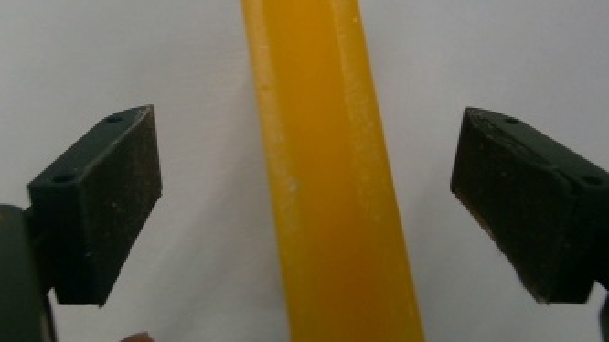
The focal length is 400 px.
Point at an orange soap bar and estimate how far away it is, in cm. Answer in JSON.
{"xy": [353, 309], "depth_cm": 8.8}
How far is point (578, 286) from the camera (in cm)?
7.3
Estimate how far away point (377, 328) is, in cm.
8.7
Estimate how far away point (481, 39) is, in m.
0.17
